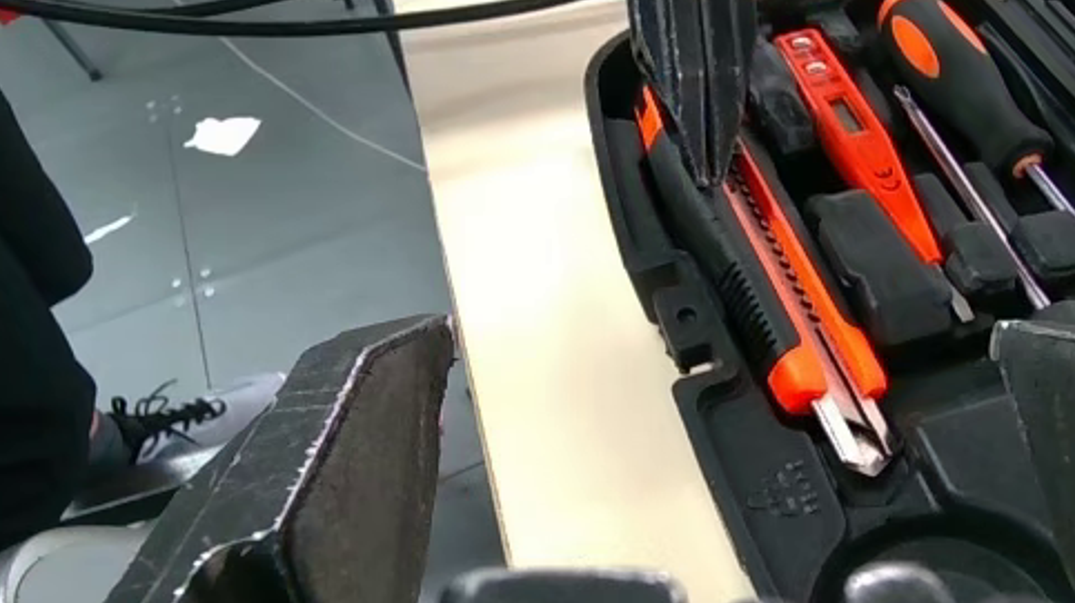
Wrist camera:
**Question:** the screwdriver at <860, 145>, width
A. 0.3 inches B. 0.2 inches C. 0.1 inches D. 0.7 inches
**Answer:** D.

**Question:** How far from the camera would you say the screwdriver at <860, 145> is?
A. 4.7 inches B. 21.8 inches C. 10.1 inches
**Answer:** C.

